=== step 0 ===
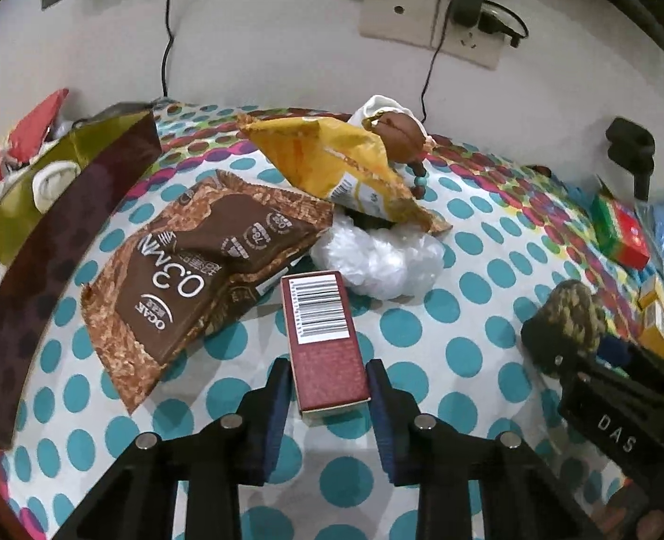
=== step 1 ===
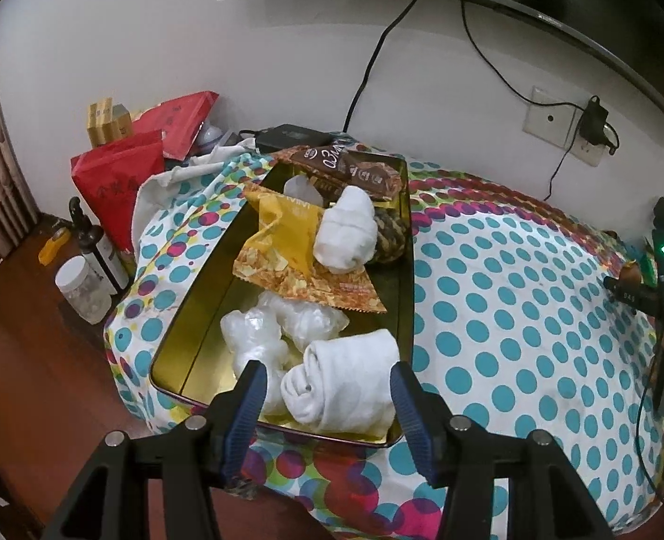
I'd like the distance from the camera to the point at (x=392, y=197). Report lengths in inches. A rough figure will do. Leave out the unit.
9

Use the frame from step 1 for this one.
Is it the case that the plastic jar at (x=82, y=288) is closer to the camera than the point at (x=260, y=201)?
No.

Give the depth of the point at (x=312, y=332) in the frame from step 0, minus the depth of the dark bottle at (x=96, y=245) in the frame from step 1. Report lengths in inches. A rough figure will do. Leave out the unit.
-9

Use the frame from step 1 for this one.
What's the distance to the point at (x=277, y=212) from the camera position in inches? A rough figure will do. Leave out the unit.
8

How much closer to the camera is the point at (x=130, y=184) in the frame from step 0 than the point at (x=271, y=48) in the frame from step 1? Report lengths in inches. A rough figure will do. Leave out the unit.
7

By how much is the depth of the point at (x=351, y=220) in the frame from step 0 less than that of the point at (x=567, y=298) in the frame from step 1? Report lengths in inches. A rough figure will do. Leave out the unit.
4

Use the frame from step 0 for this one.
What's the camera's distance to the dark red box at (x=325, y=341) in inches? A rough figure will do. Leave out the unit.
4

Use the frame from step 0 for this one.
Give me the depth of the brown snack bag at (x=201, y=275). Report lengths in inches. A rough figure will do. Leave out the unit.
5

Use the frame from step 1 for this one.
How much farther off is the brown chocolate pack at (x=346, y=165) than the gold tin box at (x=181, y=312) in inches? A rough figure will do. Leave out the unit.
3

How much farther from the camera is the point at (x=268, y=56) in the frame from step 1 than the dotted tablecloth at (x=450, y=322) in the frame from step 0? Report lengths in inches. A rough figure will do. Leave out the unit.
10

